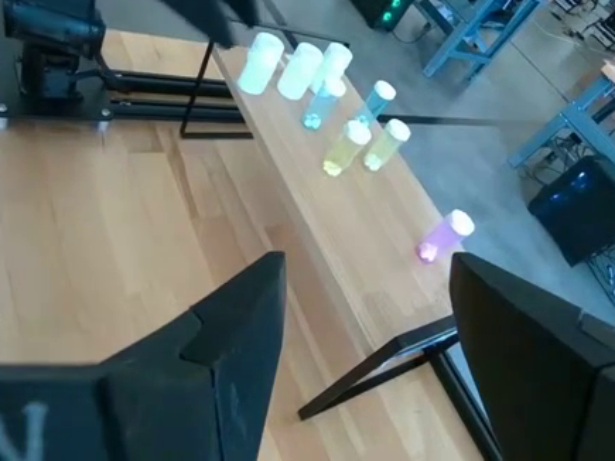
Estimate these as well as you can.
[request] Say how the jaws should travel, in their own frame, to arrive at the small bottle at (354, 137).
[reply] 24 mm to the right; 43 mm down; 347 mm forward
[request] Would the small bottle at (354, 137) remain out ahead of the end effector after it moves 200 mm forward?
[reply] Yes
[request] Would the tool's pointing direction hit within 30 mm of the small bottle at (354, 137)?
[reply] No
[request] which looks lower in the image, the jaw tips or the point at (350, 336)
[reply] The point at (350, 336)
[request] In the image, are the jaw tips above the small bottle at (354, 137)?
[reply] No
